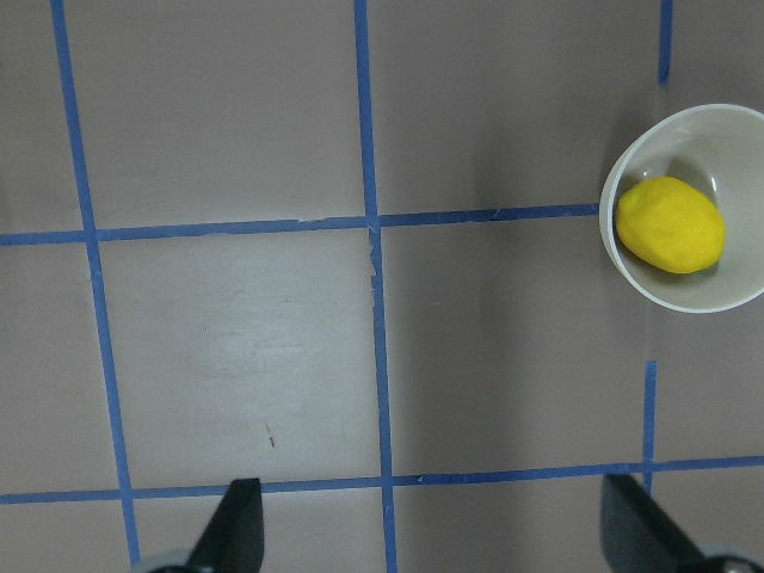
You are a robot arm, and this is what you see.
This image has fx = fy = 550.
How far must I translate sideways so my jaws align with the bowl near (x=743, y=287), in meters? Count right as positive.
0.259

What is the forward (approach-axis) distance from the jaw tips to the bowl near (x=743, y=287), in meters?
0.270

